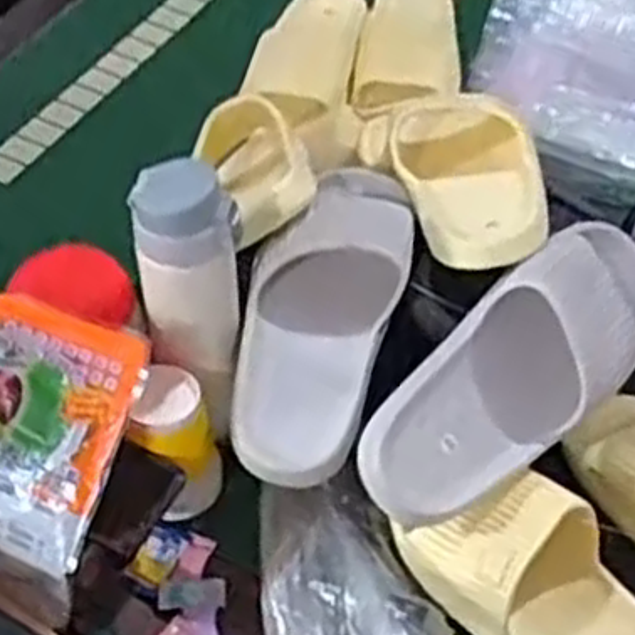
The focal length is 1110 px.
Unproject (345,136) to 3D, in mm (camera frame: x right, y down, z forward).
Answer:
(24, -155, 997)

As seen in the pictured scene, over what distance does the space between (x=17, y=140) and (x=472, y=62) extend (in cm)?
45.5

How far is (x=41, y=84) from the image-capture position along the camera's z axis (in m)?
1.11

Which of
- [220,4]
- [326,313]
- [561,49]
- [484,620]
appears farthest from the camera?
[220,4]

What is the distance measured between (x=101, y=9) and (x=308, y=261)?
0.54 metres

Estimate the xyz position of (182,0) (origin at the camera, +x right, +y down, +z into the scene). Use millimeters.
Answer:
(-143, -330, 1222)

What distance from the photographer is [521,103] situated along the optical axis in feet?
3.50

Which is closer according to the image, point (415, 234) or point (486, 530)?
point (486, 530)

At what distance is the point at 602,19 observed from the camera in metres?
1.17

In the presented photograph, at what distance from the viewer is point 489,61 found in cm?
115.2

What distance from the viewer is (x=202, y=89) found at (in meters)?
1.23

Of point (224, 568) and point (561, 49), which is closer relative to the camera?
point (224, 568)

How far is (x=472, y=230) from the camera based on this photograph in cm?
79.5

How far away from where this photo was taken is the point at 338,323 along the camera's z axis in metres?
0.79

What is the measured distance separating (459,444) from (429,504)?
4.6 cm

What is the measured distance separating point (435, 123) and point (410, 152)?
0.05 meters

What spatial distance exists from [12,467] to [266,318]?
0.21 meters

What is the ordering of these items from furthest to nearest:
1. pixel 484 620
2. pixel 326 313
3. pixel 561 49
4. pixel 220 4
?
pixel 220 4 → pixel 561 49 → pixel 326 313 → pixel 484 620

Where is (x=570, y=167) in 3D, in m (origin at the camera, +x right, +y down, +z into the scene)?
(0.228, -0.133, 1.036)

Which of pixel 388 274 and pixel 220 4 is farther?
pixel 220 4

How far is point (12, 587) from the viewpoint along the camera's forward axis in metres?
0.72

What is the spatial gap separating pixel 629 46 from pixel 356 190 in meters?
0.44

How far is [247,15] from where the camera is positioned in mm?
1271
